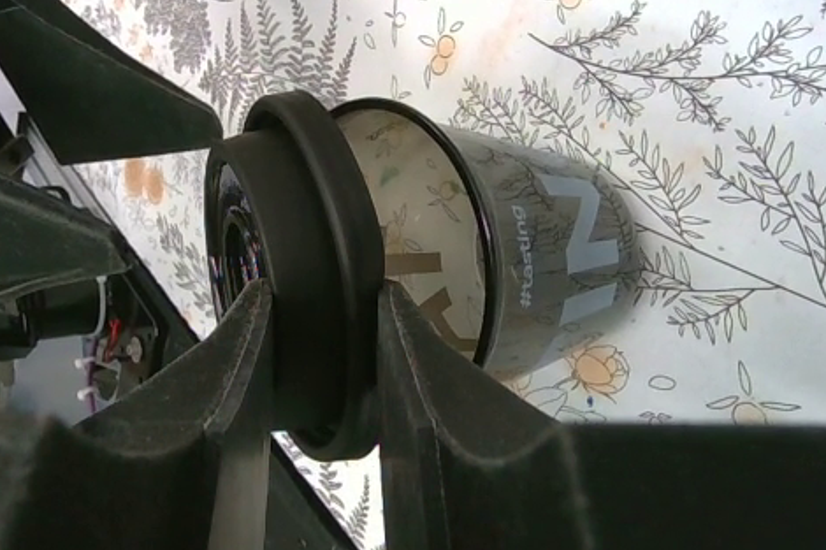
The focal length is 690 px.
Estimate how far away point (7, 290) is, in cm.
19.5
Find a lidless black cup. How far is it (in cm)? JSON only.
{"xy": [508, 239], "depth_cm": 15.4}
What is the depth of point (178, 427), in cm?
7.4
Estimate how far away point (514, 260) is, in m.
0.15
